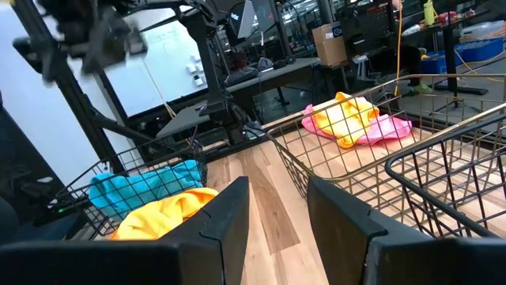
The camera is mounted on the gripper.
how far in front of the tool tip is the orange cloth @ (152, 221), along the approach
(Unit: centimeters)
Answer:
28.7
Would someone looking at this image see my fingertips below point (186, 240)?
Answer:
no
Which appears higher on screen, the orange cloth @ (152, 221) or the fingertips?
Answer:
the fingertips
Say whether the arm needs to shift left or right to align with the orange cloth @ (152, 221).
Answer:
left
